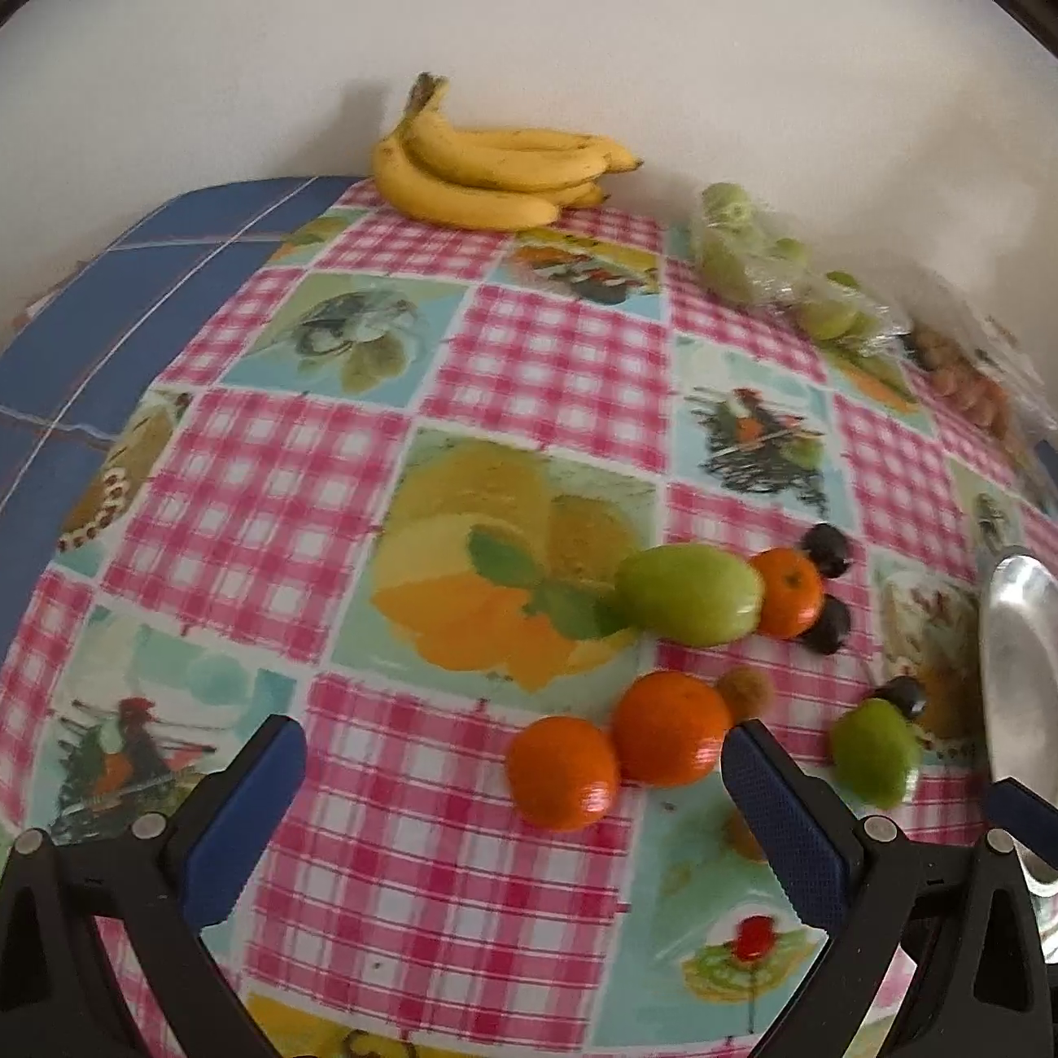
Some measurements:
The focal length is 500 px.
Q1. Is the green apple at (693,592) less broad than 87 millimeters? Write 1 for yes and 0 for no.
A1. 1

Q2. Which horizontal direction should the green apple be moved so that it is in the centre of the image, not off to one side?
A2. left

